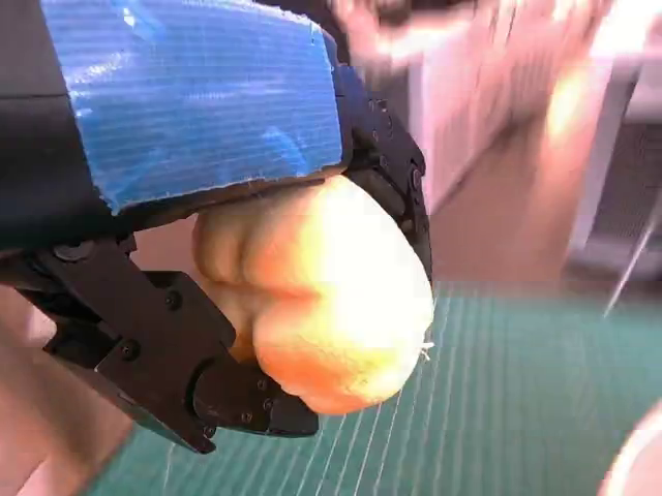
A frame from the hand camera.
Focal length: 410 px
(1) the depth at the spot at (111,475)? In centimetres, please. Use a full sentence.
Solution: The spot at (111,475) sits 23.8 centimetres from the camera.
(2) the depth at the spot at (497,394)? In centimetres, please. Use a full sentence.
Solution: The spot at (497,394) sits 26.0 centimetres from the camera.
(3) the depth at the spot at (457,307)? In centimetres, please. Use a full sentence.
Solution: The spot at (457,307) sits 33.2 centimetres from the camera.
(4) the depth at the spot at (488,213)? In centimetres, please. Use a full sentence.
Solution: The spot at (488,213) sits 164.4 centimetres from the camera.
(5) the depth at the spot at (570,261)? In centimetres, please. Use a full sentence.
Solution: The spot at (570,261) sits 132.8 centimetres from the camera.
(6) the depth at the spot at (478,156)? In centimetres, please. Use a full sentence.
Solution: The spot at (478,156) sits 195.8 centimetres from the camera.
